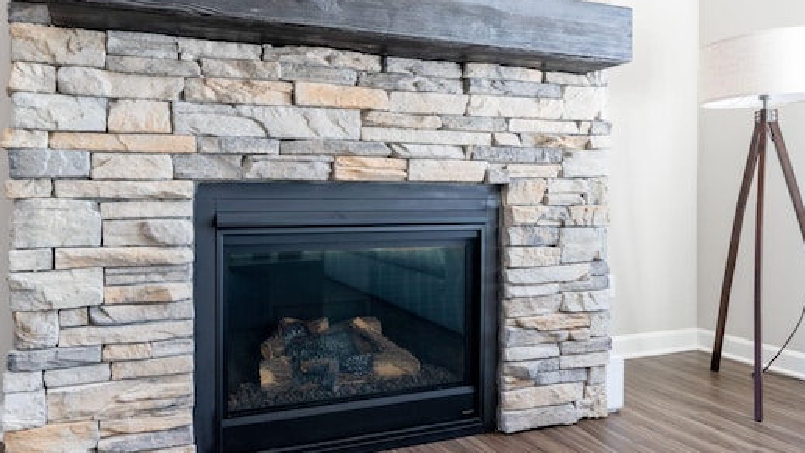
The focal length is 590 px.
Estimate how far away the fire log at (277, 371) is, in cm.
186.4
